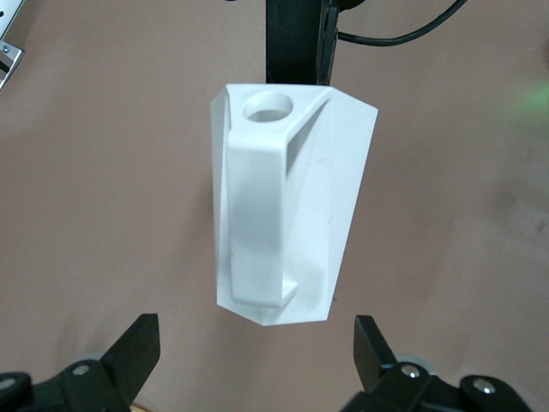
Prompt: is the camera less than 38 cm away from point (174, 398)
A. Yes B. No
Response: B.

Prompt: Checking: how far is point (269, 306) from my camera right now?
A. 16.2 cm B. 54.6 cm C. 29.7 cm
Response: A.

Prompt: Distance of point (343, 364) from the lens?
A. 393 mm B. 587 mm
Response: B.

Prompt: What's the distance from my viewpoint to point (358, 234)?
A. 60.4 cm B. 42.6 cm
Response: A.

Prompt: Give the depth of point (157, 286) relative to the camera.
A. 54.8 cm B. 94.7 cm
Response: A.

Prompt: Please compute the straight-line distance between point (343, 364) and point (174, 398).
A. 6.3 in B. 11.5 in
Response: B.

